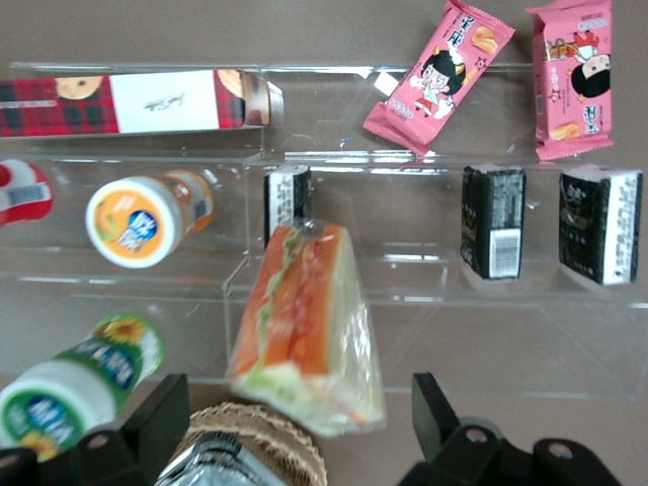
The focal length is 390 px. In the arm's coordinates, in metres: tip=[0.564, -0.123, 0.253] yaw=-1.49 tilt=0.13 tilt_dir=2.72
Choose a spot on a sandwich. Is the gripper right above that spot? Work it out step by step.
Sandwich: pixel (305, 328)
Spot straight below the gripper: (304, 376)
Offset right in the picture: about -0.001 m
Offset up in the picture: about 0.010 m
Picture right, in the arm's axes = (cos(yaw), sin(yaw)) = (cos(-1.49), sin(-1.49)) = (0.081, -0.997)
Picture up, in the arm's axes = (-sin(yaw), cos(yaw)) = (0.997, 0.081)
Move = offset right * picture right + offset up * picture up = -0.001 * (0.081, -0.997) + 0.010 * (0.997, 0.081) = (0.010, 0.002) m
Target = tip + move = (0.564, -0.123) + (0.010, 0.002) = (0.574, -0.121) m
Length of the move = sqrt(0.010^2 + 0.002^2) = 0.010 m
Lined up (within 0.02 m)? 0.010 < 0.02, so yes
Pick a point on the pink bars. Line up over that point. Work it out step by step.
Pink bars: pixel (437, 80)
Spot straight below the gripper: (304, 376)
Offset right in the picture: about 0.085 m
Offset up in the picture: about 0.139 m
Picture right, in the arm's axes = (cos(yaw), sin(yaw)) = (cos(-1.49), sin(-1.49)) = (0.081, -0.997)
Picture up, in the arm's axes = (-sin(yaw), cos(yaw)) = (0.997, 0.081)
Move = offset right * picture right + offset up * picture up = 0.085 * (0.081, -0.997) + 0.139 * (0.997, 0.081) = (0.145, -0.073) m
Target = tip + move = (0.564, -0.123) + (0.145, -0.073) = (0.709, -0.196) m
Length of the move = sqrt(0.145^2 + (-0.073)^2) = 0.162 m
Lined up before the move (within 0.02 m)? 0.162 >= 0.02, so no
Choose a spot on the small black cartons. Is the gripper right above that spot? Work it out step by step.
Small black cartons: pixel (493, 222)
Spot straight below the gripper: (304, 376)
Offset right in the picture: about 0.111 m
Offset up in the picture: about 0.039 m
Picture right, in the arm's axes = (cos(yaw), sin(yaw)) = (cos(-1.49), sin(-1.49)) = (0.081, -0.997)
Picture up, in the arm's axes = (-sin(yaw), cos(yaw)) = (0.997, 0.081)
Move = offset right * picture right + offset up * picture up = 0.111 * (0.081, -0.997) + 0.039 * (0.997, 0.081) = (0.048, -0.108) m
Target = tip + move = (0.564, -0.123) + (0.048, -0.108) = (0.612, -0.231) m
Length of the move = sqrt(0.048^2 + (-0.108)^2) = 0.118 m
Lined up (within 0.02 m)? 0.118 >= 0.02, so no
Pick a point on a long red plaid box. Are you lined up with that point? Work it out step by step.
Long red plaid box: pixel (133, 101)
Spot straight below the gripper: (304, 376)
Offset right in the picture: about -0.135 m
Offset up in the picture: about 0.123 m
Picture right, in the arm's axes = (cos(yaw), sin(yaw)) = (cos(-1.49), sin(-1.49)) = (0.081, -0.997)
Picture up, in the arm's axes = (-sin(yaw), cos(yaw)) = (0.997, 0.081)
Move = offset right * picture right + offset up * picture up = -0.135 * (0.081, -0.997) + 0.123 * (0.997, 0.081) = (0.112, 0.145) m
Target = tip + move = (0.564, -0.123) + (0.112, 0.145) = (0.676, 0.022) m
Length of the move = sqrt(0.112^2 + 0.145^2) = 0.183 m
Lined up (within 0.02 m)? 0.183 >= 0.02, so no
